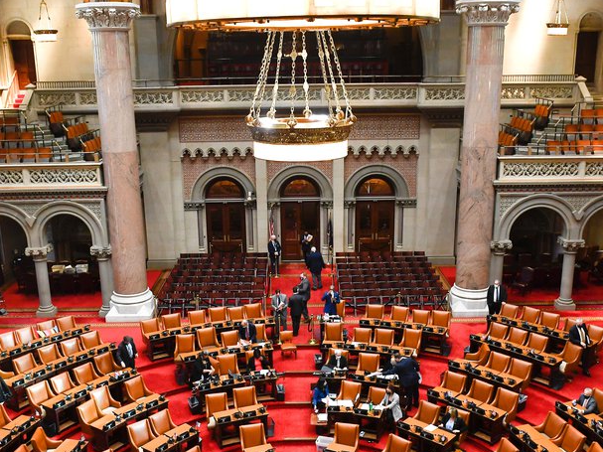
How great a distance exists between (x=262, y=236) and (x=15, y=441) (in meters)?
11.5

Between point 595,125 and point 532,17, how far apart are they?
5028mm

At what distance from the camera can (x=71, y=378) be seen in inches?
543

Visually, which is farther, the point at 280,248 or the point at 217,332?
the point at 280,248

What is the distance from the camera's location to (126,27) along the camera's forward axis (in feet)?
51.3

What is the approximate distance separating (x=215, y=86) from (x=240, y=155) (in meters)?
2.33

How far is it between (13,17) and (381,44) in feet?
39.9

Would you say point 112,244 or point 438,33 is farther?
point 438,33

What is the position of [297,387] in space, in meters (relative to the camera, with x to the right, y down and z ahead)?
(-0.09, 3.45, 14.00)

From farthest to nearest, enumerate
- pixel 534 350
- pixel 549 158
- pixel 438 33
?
pixel 438 33 → pixel 549 158 → pixel 534 350

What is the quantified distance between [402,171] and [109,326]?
34.1ft

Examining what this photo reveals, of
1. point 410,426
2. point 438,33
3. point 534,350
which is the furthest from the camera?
point 438,33

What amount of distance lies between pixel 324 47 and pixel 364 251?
633 inches

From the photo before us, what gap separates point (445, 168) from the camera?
21361 millimetres

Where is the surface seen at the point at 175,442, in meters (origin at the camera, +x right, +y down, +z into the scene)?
(-2.15, 3.69, 11.12)

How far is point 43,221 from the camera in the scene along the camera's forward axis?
17.5 m

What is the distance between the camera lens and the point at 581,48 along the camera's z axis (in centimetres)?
2240

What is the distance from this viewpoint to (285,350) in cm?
1524

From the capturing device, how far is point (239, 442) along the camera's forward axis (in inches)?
481

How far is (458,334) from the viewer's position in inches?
644

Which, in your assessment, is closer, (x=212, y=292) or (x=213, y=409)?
(x=213, y=409)

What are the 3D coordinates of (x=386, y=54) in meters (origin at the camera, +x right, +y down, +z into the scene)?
(2.96, -5.95, 23.33)

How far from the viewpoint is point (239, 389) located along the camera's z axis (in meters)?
12.5
